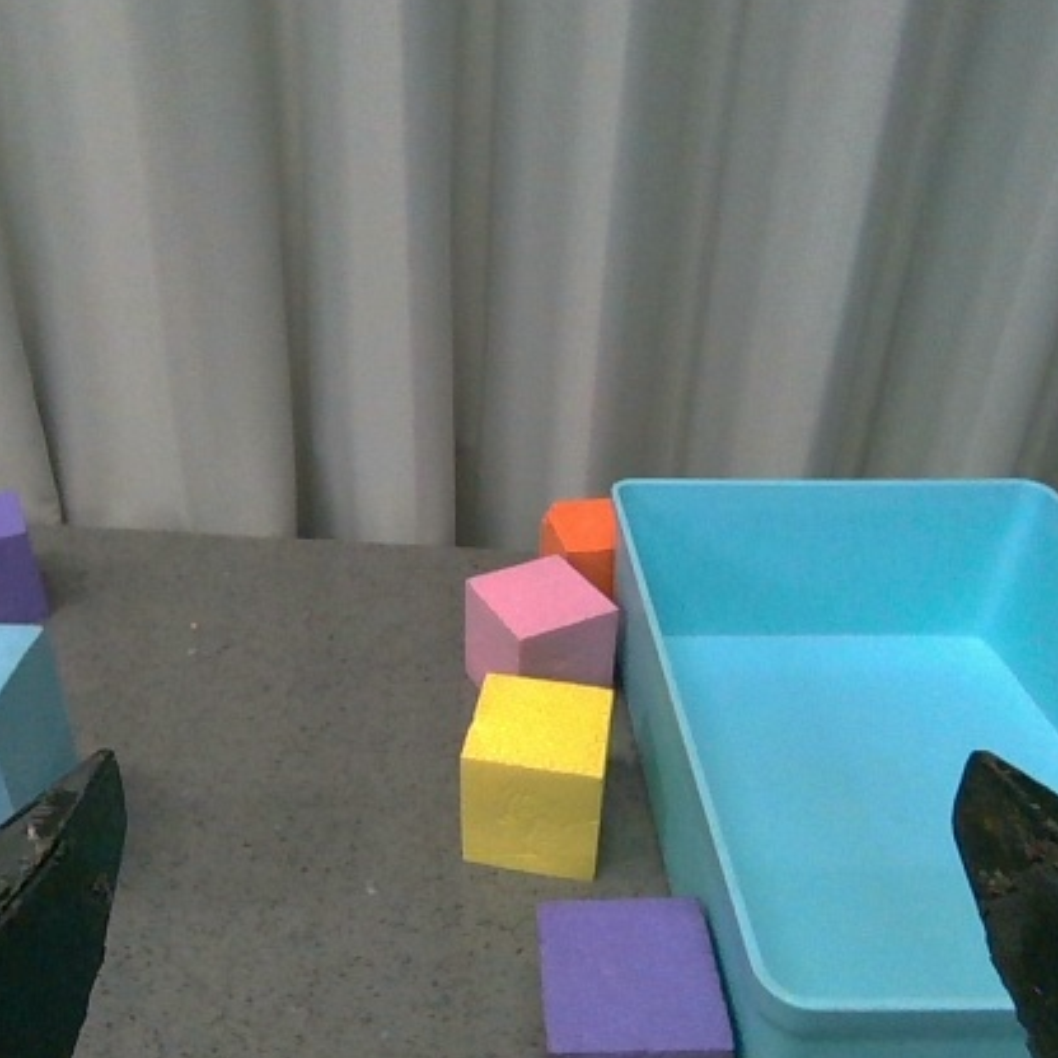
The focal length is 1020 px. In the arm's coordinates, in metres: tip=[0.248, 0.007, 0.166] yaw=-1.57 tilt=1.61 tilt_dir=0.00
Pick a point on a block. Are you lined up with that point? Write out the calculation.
Block: at (540, 731)
Going straight down, the gripper lands: below the image
Gap right in the image ≈ 0.030 m
Gap up in the image ≈ 0.271 m
Image right, in the arm's axes = (cos(yaw), sin(yaw)) = (cos(-1.57), sin(-1.57)) = (0.001, -1.000)
Image up, in the arm's axes = (-sin(yaw), cos(yaw)) = (1.000, 0.001)
Move = gap right × image right + gap up × image up = 0.030 × (0.001, -1.000) + 0.271 × (1.000, 0.001) = (0.271, -0.030) m
New position = tip + move = (0.248, 0.007) + (0.271, -0.030) = (0.519, -0.023) m
Distance to move = √(0.271² + (-0.030)²) = 0.273 m
Lined up (within 0.02 m)? 0.273 ≥ 0.02, so no
